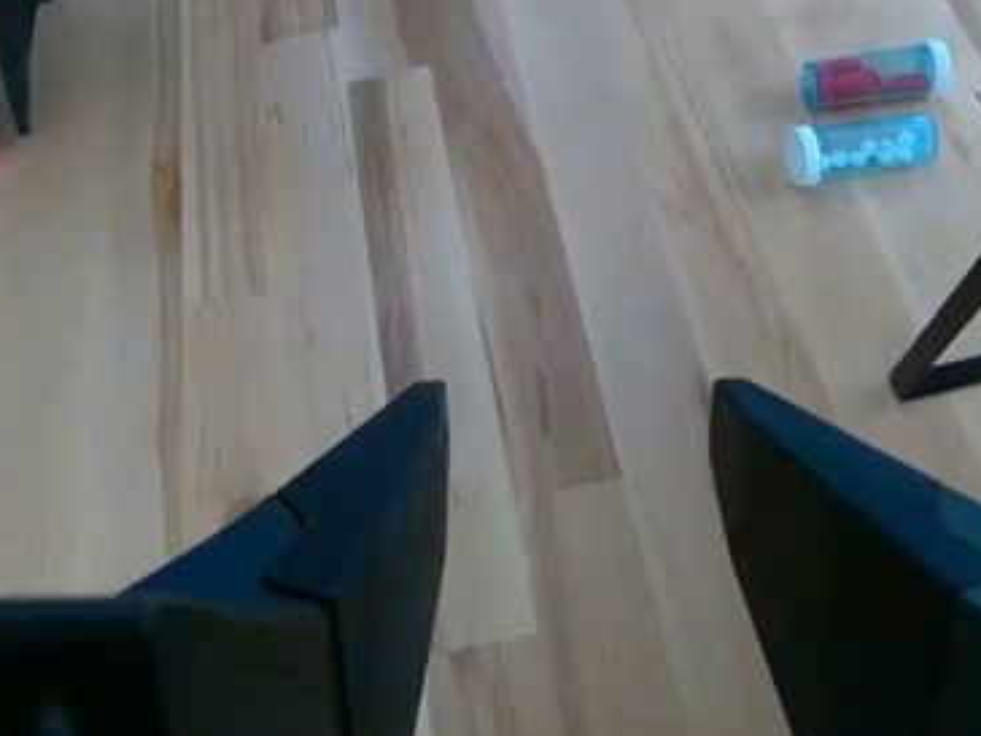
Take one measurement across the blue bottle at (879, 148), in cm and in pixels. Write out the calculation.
Actual span ≈ 6.9 cm
Edges: (785, 158), (935, 143)
Apparent span = sqrt((935 - 785)^2 + (158 - 143)^2) = 151 px
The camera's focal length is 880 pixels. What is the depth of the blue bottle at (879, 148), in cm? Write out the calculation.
Distance from the camera = focal length * actual span / apparent span = 880 * 6.9 / 151 = 40.2 cm
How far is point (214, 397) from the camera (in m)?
0.375
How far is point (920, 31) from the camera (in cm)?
43.9
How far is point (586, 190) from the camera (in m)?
0.411
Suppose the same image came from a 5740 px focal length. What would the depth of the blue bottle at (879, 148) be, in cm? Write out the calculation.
Distance from the camera = focal length * actual span / apparent span = 5740 * 6.9 / 151 = 262.3 cm
